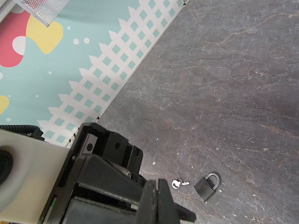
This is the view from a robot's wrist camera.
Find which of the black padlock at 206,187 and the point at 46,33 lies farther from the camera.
point at 46,33

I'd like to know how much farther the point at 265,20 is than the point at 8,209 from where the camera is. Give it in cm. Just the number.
31.5

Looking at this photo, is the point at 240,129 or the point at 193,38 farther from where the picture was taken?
point at 193,38

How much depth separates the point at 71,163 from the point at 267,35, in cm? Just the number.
25.5

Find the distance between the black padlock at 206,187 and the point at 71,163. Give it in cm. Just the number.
28.0

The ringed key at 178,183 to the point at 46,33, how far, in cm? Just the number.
59.1

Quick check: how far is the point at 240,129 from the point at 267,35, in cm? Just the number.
24.4

